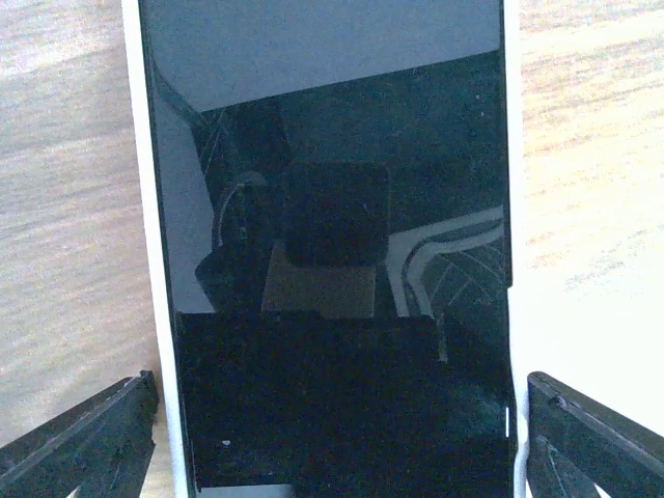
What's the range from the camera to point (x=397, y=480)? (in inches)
Around 3.5 in.
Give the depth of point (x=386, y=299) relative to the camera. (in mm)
Point (x=386, y=299) sits about 88 mm away.
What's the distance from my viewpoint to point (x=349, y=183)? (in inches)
About 3.4 in.
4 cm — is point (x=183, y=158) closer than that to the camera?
no
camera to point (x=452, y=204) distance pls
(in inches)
About 3.4 in.
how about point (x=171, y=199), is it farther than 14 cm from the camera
no
